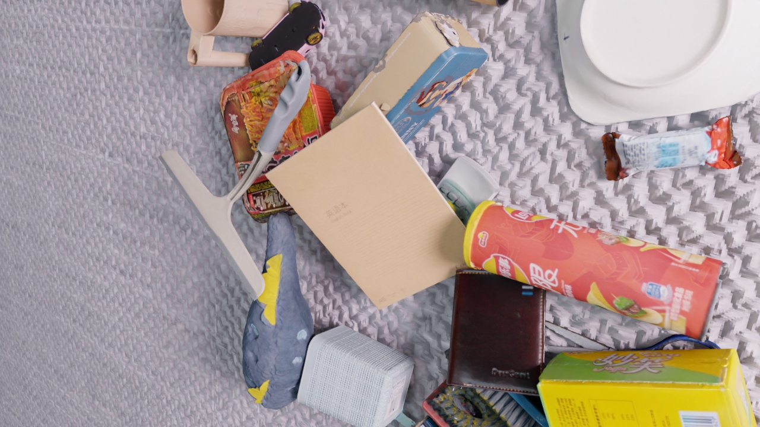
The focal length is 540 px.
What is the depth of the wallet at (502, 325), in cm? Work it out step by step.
Endpoints: (496, 274), (496, 390)
Actual span ≈ 11.9 cm
Apparent span = 390 - 274 = 116 px
Distance = focal length × actual span / apparent span = 540 × 11.9 / 116 = 55.4 cm
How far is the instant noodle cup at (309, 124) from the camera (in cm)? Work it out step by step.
Endpoints: (258, 68), (293, 213)
Actual span ≈ 18.8 cm
Apparent span = √((293 - 258)² + (213 - 68)²) = 149 px
Distance = focal length × actual span / apparent span = 540 × 18.8 / 149 = 68.1 cm
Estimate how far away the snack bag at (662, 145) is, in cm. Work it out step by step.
Endpoints: (605, 160), (734, 142)
Actual span ≈ 11.0 cm
Apparent span = √((734 - 605)² + (160 - 142)²) = 130 px
Distance = focal length × actual span / apparent span = 540 × 11.0 / 130 = 45.7 cm
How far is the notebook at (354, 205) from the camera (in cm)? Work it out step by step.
Endpoints: (321, 136), (430, 286)
Actual span ≈ 20.1 cm
Apparent span = √((430 - 321)² + (286 - 136)²) = 185 px
Distance = focal length × actual span / apparent span = 540 × 20.1 / 185 = 58.7 cm
